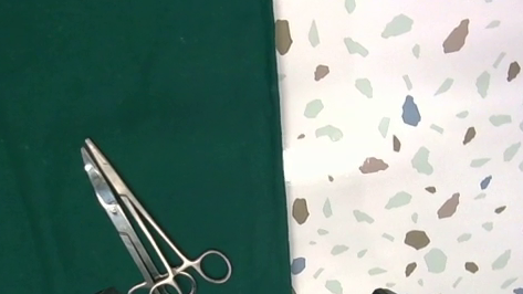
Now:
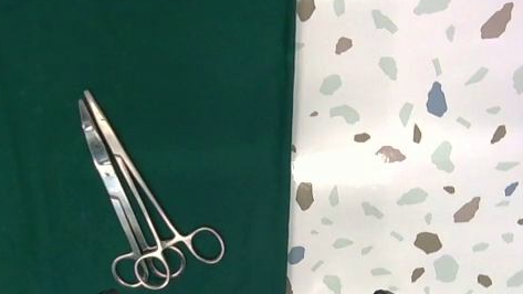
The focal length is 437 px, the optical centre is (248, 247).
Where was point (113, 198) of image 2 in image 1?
[122, 234]
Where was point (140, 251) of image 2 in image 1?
[153, 280]
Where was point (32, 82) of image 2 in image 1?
[35, 137]
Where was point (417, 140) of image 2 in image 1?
[397, 149]
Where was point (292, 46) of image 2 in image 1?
[275, 78]
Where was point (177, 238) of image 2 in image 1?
[186, 263]
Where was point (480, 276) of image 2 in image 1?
[467, 264]
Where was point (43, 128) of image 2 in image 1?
[50, 178]
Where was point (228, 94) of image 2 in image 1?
[220, 127]
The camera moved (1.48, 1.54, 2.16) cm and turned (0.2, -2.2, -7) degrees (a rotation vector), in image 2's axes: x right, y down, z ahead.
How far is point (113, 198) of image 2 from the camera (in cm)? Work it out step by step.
Same point in image 1: (122, 234)
Lens distortion: small
With the camera's turn undone = (122, 234) rotated by (-0.2, 2.2, 7) degrees = (142, 222)
Parallax in x = 142 - 113 = 29 px
Pixels from centre = 142 - 248 = -106 px
Depth = (focal length * move right - pixels from centre * move ahead) / parallax = (437 * 1.48 - (-106) * 2.16) / 29 = (646.76 - (-228.96)) / 29 = 875.72 / 29 = 30.2 cm
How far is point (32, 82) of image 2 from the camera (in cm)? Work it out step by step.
Same point in image 1: (35, 137)
Lens distortion: small
With the camera's turn undone = (35, 137) rotated by (-0.2, 2.2, 7) degrees = (70, 117)
Parallax in x = 70 - 32 = 38 px
Pixels from centre = 70 - 248 = -178 px
Depth = (focal length * move right - pixels from centre * move ahead) / parallax = (437 * 1.48 - (-178) * 2.16) / 38 = (646.76 - (-384.48)) / 38 = 1031.24 / 38 = 27.1 cm
